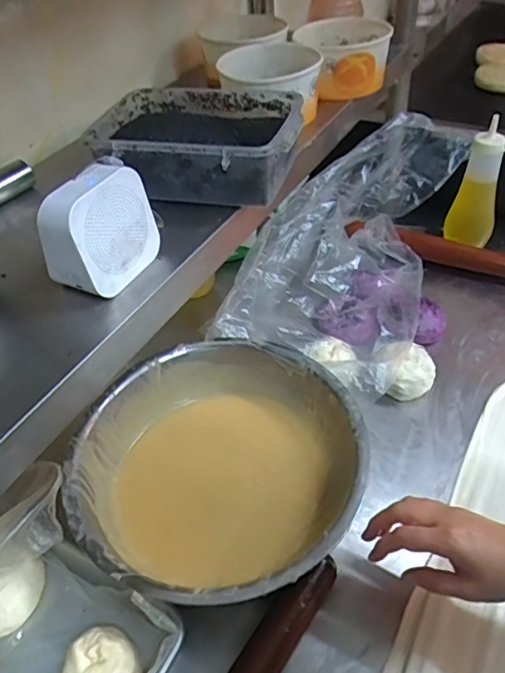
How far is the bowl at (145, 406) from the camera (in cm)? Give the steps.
Endpoints: (62, 478), (367, 476)
True size ≈ 35.0 cm
Size in pixels = √((367 − 62)² + (478 − 476)²) = 305 px
Focal length ≈ 530 px
Distance from the camera = focal length × true size ÷ size in pixels = 530 × 35.0 ÷ 305 = 60.8 cm
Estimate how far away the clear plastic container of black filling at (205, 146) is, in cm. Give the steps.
Endpoints: (81, 138), (295, 151)
True size ≈ 23.5 cm
Size in pixels = √((295 − 81)² + (151 − 138)²) = 214 px
Distance from the camera = focal length × true size ÷ size in pixels = 530 × 23.5 ÷ 214 = 58.2 cm
